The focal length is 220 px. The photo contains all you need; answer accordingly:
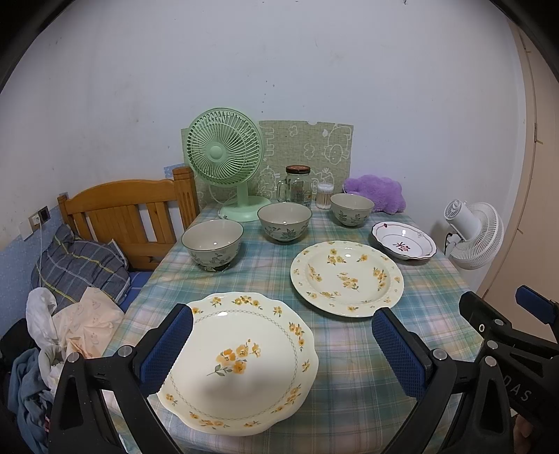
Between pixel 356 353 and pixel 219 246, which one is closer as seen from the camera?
pixel 356 353

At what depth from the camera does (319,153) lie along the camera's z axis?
66.6 cm

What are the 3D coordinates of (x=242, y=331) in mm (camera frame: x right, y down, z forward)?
(-56, 126, 287)

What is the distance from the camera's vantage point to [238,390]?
20.9cm

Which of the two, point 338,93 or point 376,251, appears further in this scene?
point 338,93

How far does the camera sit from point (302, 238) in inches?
20.60

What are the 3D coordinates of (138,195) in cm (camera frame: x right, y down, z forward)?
(-58.3, -19.8, 71.6)

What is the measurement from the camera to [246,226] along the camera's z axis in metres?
0.577

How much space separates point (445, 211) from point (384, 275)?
54.0 cm

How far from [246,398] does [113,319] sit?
543mm

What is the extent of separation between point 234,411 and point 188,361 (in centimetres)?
9.4

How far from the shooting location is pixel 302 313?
0.327 meters

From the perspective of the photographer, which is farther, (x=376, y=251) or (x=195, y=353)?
(x=376, y=251)

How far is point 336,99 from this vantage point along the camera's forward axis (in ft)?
1.848

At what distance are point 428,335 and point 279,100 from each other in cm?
72.2

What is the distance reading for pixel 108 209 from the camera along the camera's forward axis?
74.4cm

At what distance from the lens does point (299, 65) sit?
505 millimetres
